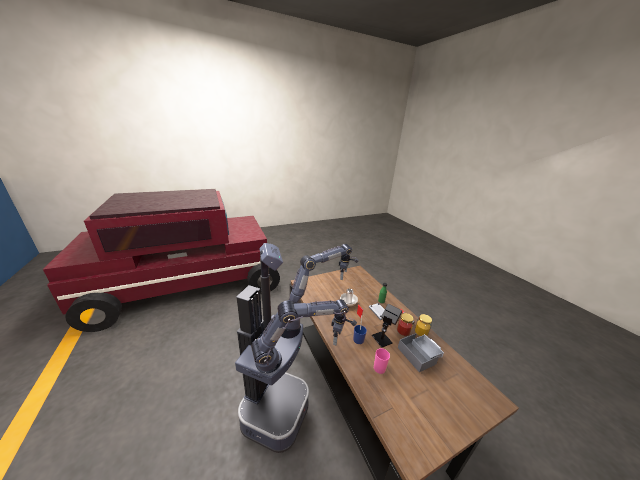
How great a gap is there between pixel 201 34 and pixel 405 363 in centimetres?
537.5

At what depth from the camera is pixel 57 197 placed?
3969 mm

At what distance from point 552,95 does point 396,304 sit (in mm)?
4127

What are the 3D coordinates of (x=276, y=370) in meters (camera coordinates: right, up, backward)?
(-0.264, -0.791, -1.446)

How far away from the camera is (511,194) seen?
4173mm

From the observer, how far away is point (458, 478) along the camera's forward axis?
5.642ft

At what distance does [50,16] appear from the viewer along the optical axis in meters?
3.20

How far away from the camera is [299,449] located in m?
1.83

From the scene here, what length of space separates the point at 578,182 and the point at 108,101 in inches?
281.75

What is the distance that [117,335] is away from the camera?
8.811 ft

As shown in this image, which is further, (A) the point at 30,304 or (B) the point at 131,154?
(B) the point at 131,154

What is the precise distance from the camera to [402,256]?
185.97 inches

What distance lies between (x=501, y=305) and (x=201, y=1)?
6.53m

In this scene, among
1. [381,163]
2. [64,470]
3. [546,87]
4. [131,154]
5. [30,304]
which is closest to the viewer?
[64,470]

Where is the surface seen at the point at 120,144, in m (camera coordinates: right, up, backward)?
(-3.368, 1.612, -4.027)

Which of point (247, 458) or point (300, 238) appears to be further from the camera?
point (300, 238)

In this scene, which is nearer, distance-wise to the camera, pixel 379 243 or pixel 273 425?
pixel 273 425

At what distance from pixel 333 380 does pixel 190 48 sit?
17.105 ft

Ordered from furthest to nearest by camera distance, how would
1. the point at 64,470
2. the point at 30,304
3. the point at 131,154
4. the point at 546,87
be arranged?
the point at 131,154 → the point at 546,87 → the point at 30,304 → the point at 64,470

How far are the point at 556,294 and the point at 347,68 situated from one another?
5645mm

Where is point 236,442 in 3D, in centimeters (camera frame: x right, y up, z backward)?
(-64.6, -156.7, -184.6)

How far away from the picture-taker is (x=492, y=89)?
4216mm

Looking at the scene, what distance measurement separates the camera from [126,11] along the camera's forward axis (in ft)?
11.35
